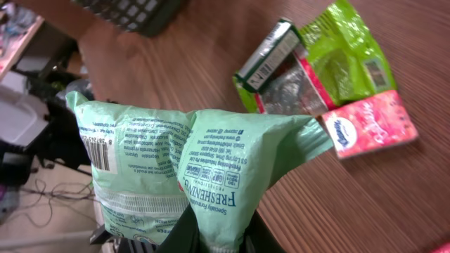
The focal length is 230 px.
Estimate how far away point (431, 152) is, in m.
0.222
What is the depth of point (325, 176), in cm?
26.5
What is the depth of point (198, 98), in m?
0.404
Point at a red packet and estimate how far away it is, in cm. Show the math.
Pixel: (369, 125)
Endpoints: (361, 100), (378, 148)
Size in pixels = √((378 - 361)² + (148 - 100)²) = 51 px
Physical size ≈ 5.2 cm
Distance = focal length · physical size / size in pixels = 230 · 5.2 / 51 = 23.5 cm
